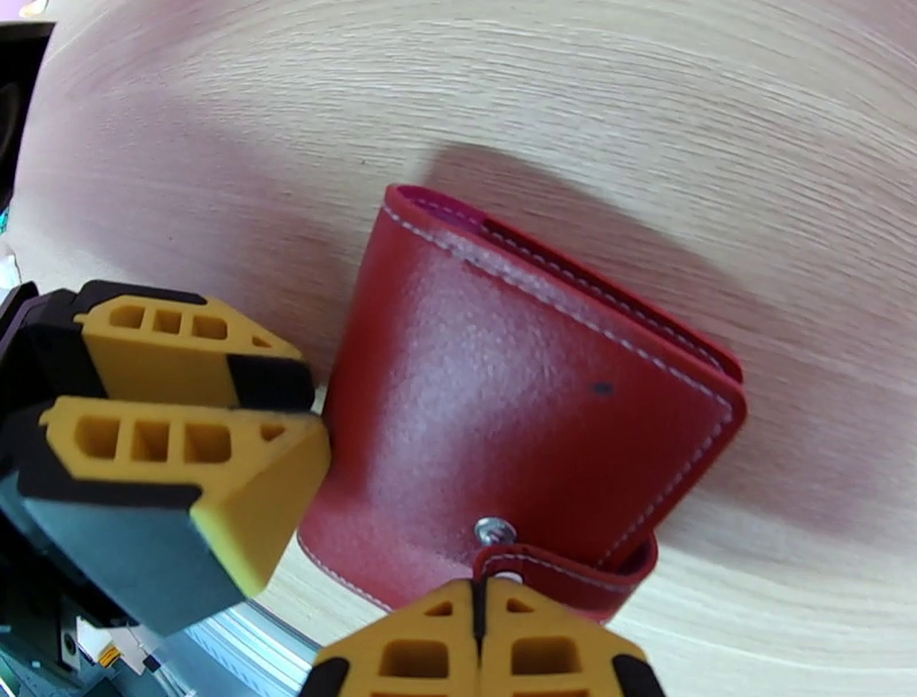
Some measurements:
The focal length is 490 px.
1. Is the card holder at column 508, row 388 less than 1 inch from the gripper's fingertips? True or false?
False
